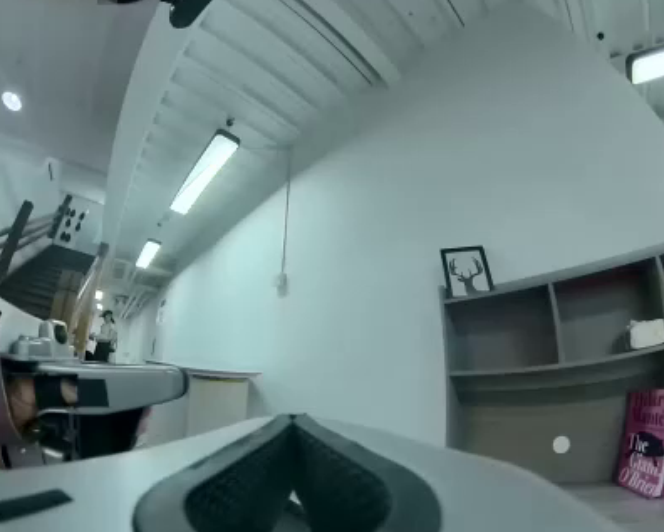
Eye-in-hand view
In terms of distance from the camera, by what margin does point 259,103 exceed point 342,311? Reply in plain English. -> The difference in camera distance, point 259,103 minus point 342,311, is 0.63 m.
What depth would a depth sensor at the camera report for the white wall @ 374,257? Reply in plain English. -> The z-distance from the camera to the white wall @ 374,257 is 1.20 m.
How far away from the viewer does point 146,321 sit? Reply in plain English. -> The photo places point 146,321 at a depth of 4.41 m.
